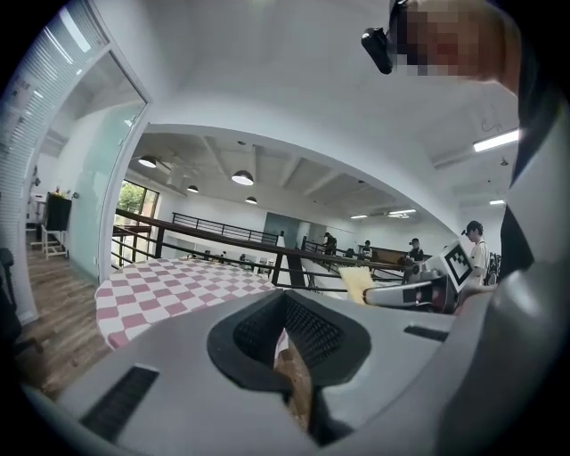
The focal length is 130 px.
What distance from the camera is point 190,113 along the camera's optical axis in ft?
3.704

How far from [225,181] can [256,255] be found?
3822 millimetres

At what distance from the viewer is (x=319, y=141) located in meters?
1.362

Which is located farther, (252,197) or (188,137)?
(252,197)

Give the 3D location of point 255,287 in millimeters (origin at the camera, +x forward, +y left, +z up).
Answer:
(835, 192, -417)

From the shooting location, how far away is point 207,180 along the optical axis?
5695mm

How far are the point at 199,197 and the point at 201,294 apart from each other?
6698 mm

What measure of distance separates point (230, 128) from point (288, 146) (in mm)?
651

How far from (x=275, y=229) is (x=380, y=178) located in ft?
17.483

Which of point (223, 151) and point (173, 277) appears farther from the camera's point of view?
point (223, 151)

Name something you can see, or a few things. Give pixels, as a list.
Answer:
- table (160, 289)

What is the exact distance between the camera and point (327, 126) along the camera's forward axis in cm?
136.8

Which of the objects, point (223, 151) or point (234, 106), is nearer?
point (234, 106)

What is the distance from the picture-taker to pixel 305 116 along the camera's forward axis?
132.3cm

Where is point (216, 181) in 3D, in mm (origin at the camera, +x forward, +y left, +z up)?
(5770, 3152, 2044)

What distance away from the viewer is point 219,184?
581.2 centimetres

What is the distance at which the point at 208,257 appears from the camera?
1265mm

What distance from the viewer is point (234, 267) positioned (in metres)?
1.111
